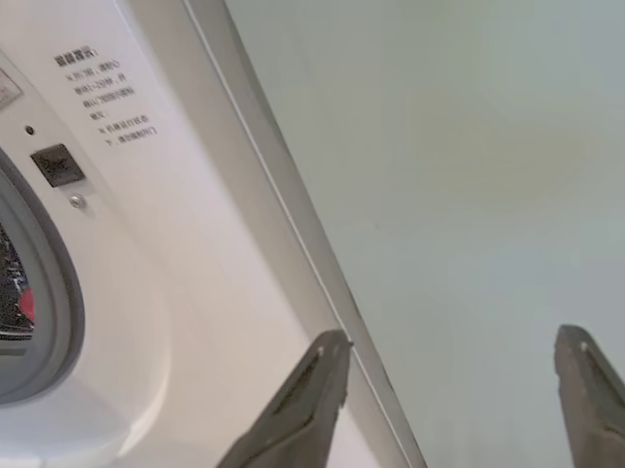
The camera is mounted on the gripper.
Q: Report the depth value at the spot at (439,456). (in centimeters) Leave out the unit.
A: 39.6
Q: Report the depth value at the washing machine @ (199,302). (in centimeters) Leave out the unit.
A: 34.2
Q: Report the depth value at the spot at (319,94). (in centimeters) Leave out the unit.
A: 25.9
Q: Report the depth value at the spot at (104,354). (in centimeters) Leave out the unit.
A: 42.2
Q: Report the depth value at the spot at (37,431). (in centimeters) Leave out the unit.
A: 49.6
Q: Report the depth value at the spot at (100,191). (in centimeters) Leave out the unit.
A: 33.3
